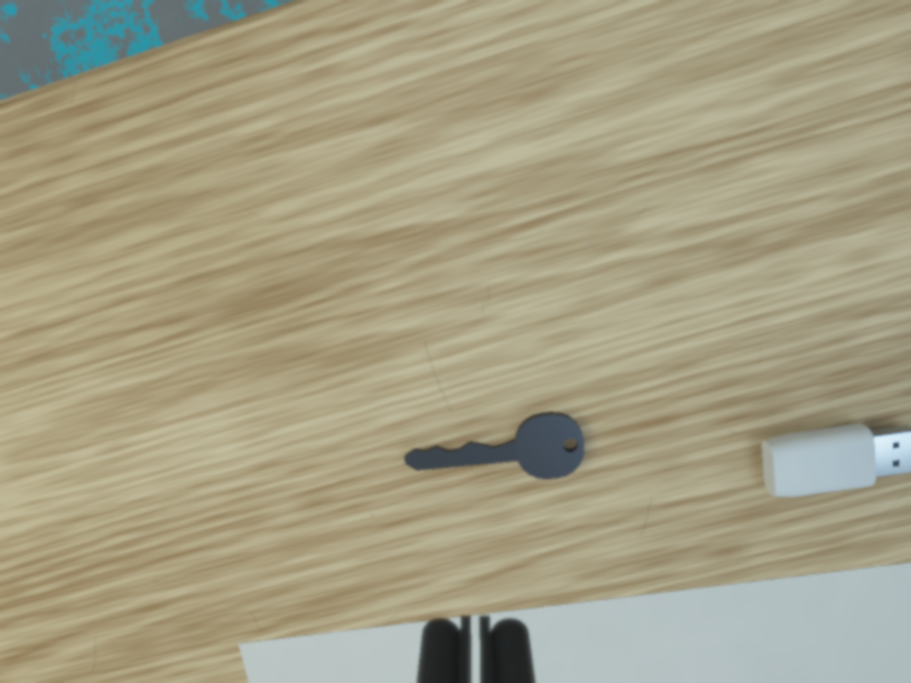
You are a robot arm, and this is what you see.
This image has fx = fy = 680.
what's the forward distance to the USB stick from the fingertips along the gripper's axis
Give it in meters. 0.089 m
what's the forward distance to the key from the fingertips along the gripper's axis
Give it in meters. 0.095 m
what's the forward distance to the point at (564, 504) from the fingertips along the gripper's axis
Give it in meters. 0.099 m
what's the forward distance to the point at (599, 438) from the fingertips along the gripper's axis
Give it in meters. 0.098 m
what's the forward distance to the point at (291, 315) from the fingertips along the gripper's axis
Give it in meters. 0.097 m
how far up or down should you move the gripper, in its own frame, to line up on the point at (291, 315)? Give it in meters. up by 0.035 m
